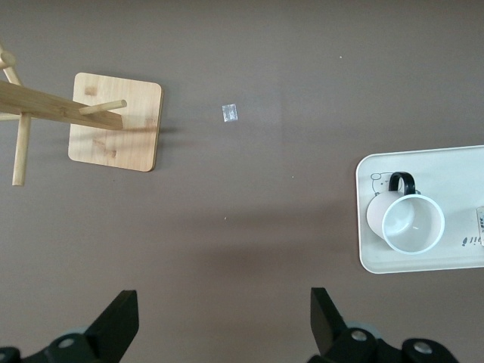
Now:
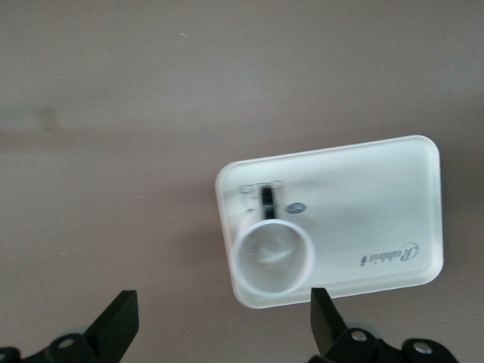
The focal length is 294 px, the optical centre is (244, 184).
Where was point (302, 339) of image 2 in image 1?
[407, 304]
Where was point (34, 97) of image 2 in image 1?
[221, 95]
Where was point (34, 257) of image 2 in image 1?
[201, 219]
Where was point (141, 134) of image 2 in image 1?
[298, 128]
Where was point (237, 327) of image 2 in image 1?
[355, 290]
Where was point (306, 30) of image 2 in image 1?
[434, 58]
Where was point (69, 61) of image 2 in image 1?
[251, 70]
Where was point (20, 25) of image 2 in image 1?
[220, 43]
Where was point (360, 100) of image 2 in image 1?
[471, 113]
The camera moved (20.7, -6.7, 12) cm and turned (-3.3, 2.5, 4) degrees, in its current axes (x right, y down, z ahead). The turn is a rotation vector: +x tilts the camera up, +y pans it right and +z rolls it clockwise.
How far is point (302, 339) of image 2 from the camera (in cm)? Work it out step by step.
Same point in image 1: (407, 304)
Lens distortion: small
With the camera's turn undone = (407, 304) rotated by (3.3, -2.5, -4) degrees = (395, 272)
Shift in x = 395 - 302 = 93 px
Pixels from centre = 395 - 244 = 151 px
Depth = (focal length · move right - pixels from centre · move ahead) / shift = (294 · 20.7 - 151 · 12) / 93 = (6085.8 - 1812) / 93 = 4273.8 / 93 = 46.0 cm
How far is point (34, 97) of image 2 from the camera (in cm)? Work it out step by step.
Same point in image 1: (221, 95)
Lens distortion: small
With the camera's turn undone = (221, 95) rotated by (3.3, -2.5, -4) degrees = (201, 78)
Shift in x = 201 - 34 = 167 px
Pixels from centre = 201 - 244 = -43 px
Depth = (focal length · move right - pixels from centre · move ahead) / shift = (294 · 20.7 - (-43) · 12) / 167 = (6085.8 - (-516)) / 167 = 6601.8 / 167 = 39.5 cm
